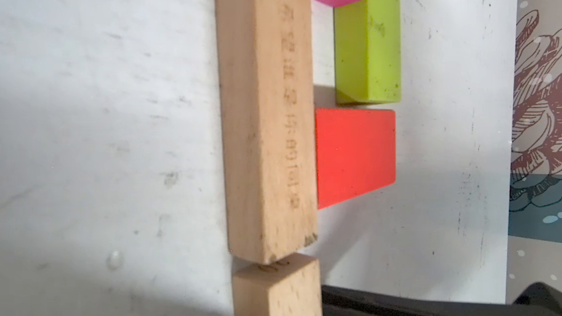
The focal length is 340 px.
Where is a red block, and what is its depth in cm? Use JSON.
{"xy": [355, 132], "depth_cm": 11.7}
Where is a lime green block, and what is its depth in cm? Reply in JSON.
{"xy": [368, 20], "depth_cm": 12.3}
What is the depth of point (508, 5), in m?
0.41
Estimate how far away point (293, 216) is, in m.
0.09
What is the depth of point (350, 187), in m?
0.12
